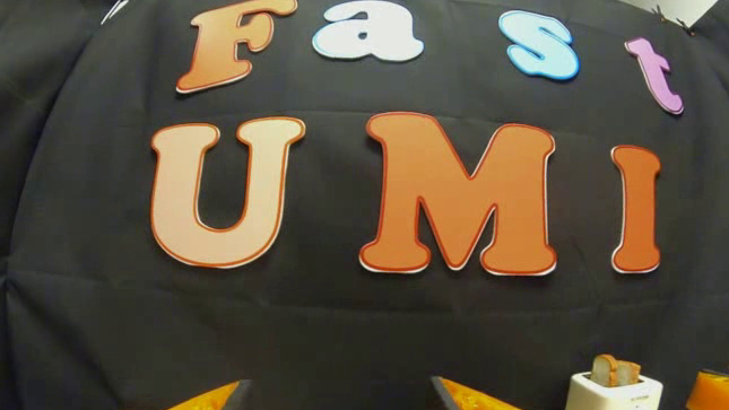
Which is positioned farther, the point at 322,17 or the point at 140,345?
the point at 322,17

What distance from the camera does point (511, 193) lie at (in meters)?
0.609

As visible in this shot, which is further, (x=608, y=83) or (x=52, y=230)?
(x=608, y=83)

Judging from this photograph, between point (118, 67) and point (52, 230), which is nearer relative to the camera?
point (52, 230)

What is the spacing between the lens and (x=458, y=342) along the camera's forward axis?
0.565 m

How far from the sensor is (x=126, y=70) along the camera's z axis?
656 millimetres

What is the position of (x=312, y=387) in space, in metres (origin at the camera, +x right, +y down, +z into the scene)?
(-0.087, 0.364, 0.556)

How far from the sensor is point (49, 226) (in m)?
0.522

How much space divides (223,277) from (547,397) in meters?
0.665

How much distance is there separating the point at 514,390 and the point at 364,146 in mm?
588

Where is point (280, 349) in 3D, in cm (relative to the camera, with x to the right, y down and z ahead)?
(-14.3, 28.3, 56.6)

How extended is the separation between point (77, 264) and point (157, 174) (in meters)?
0.268

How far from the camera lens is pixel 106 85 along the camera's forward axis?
636mm

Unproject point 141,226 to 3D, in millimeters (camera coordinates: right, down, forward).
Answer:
(-420, 40, 591)

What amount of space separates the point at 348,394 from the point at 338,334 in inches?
5.16

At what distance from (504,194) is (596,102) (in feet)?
1.235

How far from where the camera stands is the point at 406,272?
0.587m

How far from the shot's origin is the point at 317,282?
1.931 ft

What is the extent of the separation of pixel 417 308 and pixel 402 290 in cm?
4.3

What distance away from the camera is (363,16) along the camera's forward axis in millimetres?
746

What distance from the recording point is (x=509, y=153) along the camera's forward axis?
2.059 feet
